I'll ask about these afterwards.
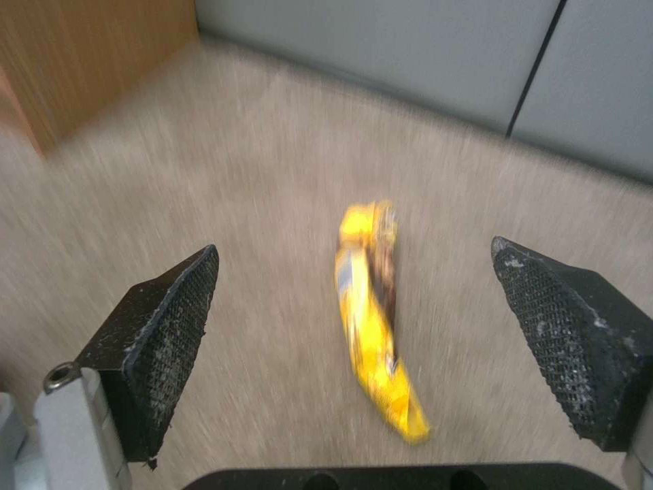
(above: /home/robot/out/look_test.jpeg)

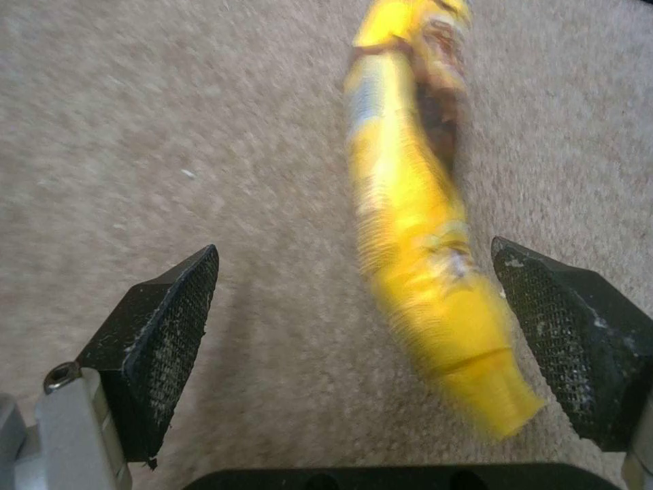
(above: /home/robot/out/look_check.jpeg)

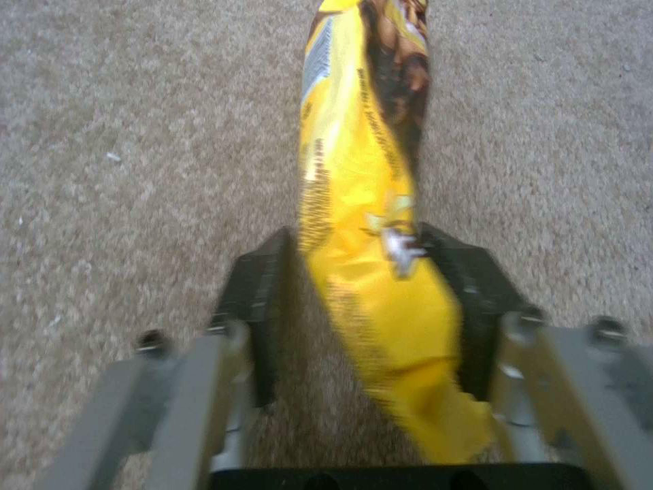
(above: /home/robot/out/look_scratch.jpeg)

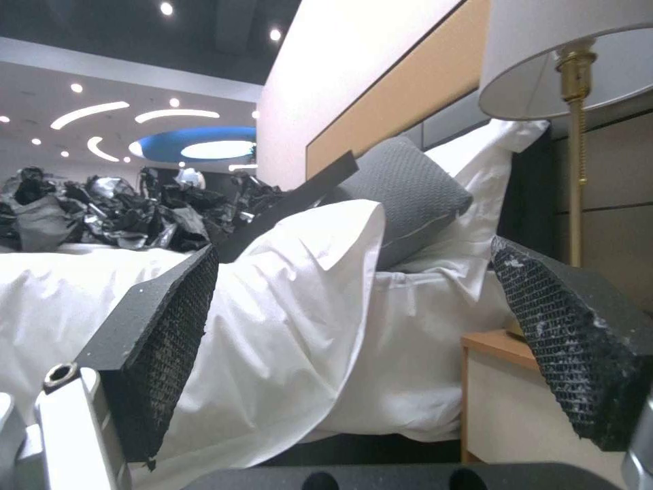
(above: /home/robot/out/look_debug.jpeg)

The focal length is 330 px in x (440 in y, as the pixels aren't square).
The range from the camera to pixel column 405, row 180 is 26.6 inches.
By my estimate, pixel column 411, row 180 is 26.5 inches from the camera.
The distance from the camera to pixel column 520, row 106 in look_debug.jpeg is 20.2 inches.
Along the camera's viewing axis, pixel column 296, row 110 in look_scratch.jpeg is 6.5 inches out.
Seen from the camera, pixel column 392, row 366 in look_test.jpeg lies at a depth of 9.9 inches.
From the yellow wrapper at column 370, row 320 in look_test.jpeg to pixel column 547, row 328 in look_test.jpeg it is 6.8 inches.
